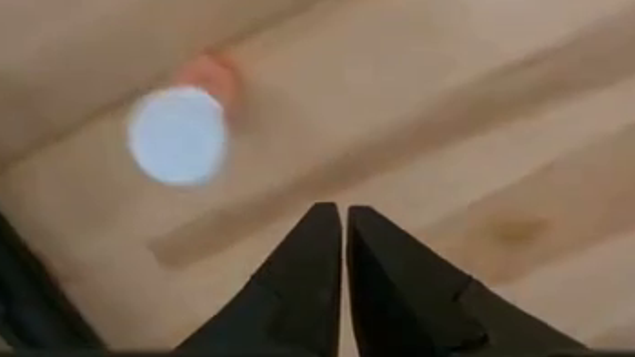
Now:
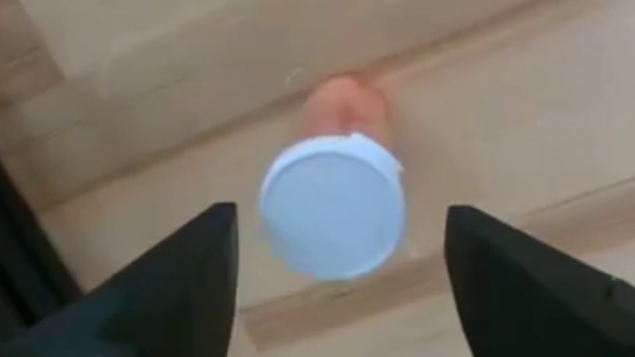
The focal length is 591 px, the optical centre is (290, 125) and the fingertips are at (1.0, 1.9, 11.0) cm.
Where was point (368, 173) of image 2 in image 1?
[197, 108]
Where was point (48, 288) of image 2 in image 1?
out of view
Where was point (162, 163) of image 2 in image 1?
[74, 133]
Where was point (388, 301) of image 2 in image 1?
[259, 221]
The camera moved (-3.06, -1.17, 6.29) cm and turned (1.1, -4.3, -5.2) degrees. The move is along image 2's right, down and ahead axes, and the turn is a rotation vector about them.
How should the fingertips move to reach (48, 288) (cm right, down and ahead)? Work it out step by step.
In image 1: out of view, so can't triangulate
Depth by eye ≈ 19.8 cm
Right of the camera = (x − centre x) × depth ÷ focal length = (48 − 290) × 19.8 ÷ 591 = -8.1 cm
Down from the camera = (y − centre y) × depth ÷ focal length = (288 − 125) × 19.8 ÷ 591 = 5.5 cm
From the fingertips = (right, down, depth) − fingertips = (-8.1, 5.5, 19.8) − (1.0, 1.9, 11.0) = (-9.1, 3.6, 8.8) cm
If I closed now, would that point be between the fingertips? no
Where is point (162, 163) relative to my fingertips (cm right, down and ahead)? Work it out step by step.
In image 1: (74, 133)
Lens distortion: small, but the shift is too small to rely on once the turn is undone
Depth by eye ≈ 18.6 cm
Right of the camera = (x − centre x) × depth ÷ focal length = (162 − 290) × 18.6 ÷ 591 = -4.0 cm
Down from the camera = (y − centre y) × depth ÷ focal length = (163 − 125) × 18.6 ÷ 591 = 1.2 cm
From the fingertips = (right, down, depth) − fingertips = (-4.0, 1.2, 18.6) − (1.0, 1.9, 11.0) = (-5.0, -0.7, 7.6) cm
If I closed now, would that point be between the fingertips? no
